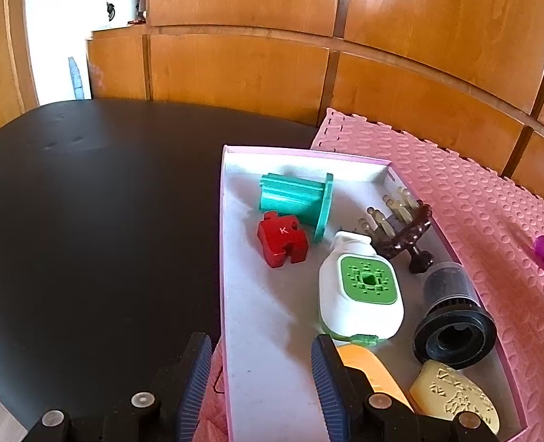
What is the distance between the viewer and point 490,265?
27.6cm

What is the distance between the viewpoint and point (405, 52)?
430 millimetres

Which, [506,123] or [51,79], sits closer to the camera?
[506,123]

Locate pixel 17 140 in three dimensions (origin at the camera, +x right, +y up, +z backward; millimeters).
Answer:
(-526, 193, -471)

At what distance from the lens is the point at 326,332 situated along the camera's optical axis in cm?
17.2

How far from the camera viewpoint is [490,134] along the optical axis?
0.450 metres

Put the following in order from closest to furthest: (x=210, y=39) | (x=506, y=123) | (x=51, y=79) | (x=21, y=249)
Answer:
(x=21, y=249) < (x=506, y=123) < (x=210, y=39) < (x=51, y=79)

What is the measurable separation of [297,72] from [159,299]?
460 mm

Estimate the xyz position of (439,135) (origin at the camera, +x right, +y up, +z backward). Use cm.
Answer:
(30.5, 16.4, -49.3)

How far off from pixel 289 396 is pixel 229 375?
42mm

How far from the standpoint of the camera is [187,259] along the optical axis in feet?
0.858

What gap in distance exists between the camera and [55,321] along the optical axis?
0.200 meters

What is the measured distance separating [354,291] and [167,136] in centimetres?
40.4

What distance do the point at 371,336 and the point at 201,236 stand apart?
182 mm

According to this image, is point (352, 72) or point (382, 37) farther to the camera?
point (352, 72)

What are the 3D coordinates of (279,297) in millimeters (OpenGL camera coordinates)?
(5, -52, -206)

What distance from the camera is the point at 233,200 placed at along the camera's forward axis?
10.87 inches

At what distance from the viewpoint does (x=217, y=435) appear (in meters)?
0.134

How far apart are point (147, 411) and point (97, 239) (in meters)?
0.257

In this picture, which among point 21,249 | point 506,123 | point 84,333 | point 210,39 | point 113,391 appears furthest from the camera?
point 210,39

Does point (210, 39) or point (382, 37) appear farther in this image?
point (210, 39)

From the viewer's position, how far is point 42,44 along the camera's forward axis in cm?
111.0

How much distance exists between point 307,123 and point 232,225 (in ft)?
1.259
